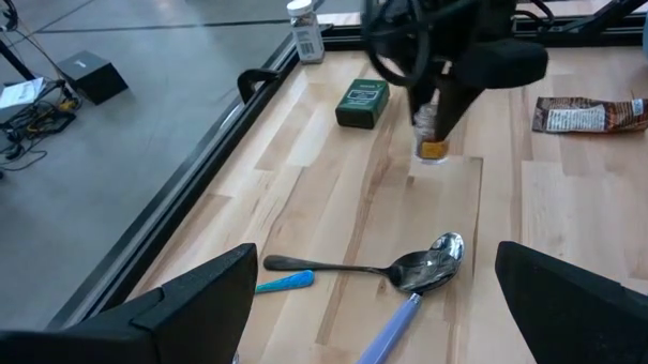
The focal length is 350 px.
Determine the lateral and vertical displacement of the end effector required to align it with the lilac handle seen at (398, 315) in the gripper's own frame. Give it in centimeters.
3.7 cm to the right and 15.3 cm down

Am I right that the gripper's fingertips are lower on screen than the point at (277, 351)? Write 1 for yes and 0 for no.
0

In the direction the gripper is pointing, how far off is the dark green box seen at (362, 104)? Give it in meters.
approximately 0.419 m

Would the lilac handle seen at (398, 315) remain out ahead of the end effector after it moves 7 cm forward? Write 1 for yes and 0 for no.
1

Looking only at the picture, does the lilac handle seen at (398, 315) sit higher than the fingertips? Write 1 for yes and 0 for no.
0

